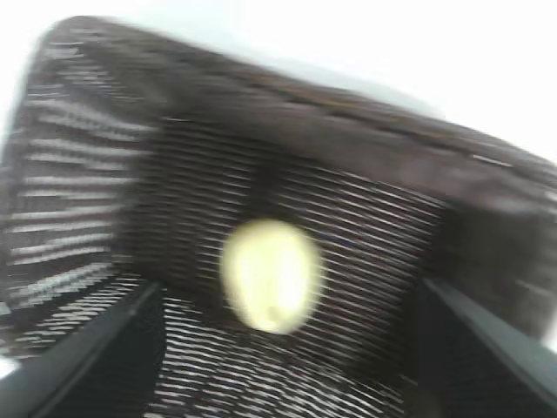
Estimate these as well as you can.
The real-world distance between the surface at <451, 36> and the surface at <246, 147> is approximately 14.6 cm.
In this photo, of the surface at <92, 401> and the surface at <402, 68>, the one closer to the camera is the surface at <92, 401>.
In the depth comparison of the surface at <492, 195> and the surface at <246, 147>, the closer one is the surface at <492, 195>.
